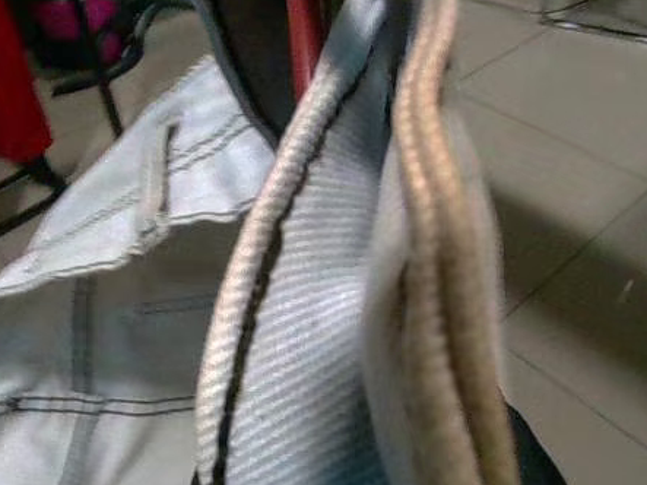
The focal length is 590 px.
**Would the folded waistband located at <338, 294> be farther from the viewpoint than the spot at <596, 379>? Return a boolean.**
false

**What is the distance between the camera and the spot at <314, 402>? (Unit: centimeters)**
5.7 centimetres

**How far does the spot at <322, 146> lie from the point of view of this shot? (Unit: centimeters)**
6.3 centimetres

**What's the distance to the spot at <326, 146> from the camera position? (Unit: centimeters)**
6.3 centimetres

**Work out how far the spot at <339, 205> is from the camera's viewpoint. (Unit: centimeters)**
6.2 centimetres

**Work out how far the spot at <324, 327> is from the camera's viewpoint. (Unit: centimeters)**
5.8 centimetres

